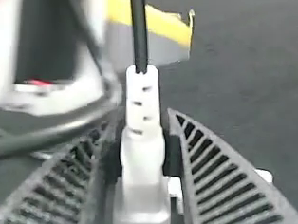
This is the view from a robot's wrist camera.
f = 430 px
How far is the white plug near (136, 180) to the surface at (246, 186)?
Roughly 3.4 cm.

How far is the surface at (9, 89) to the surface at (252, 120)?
Roughly 20.9 cm.

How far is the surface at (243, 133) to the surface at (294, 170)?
Roughly 4.3 cm.

